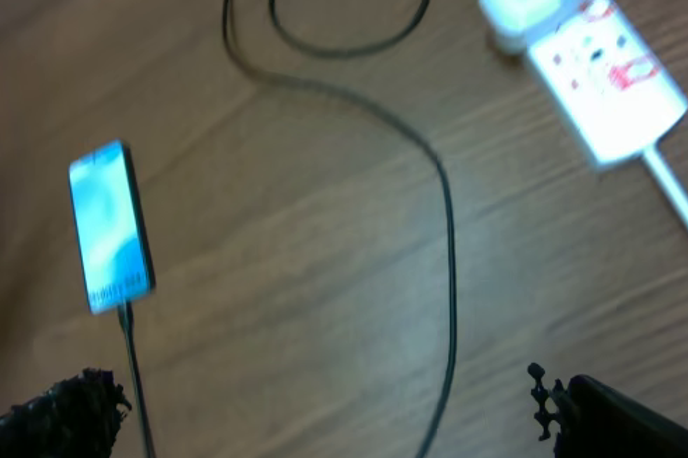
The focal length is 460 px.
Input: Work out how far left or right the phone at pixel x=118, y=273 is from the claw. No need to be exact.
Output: Maybe 21 centimetres to the left.
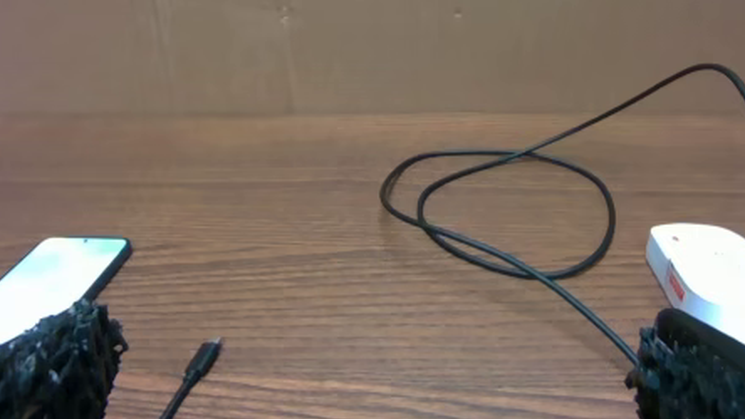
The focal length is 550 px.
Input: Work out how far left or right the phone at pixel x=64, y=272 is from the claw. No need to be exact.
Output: Maybe 23 centimetres to the left.
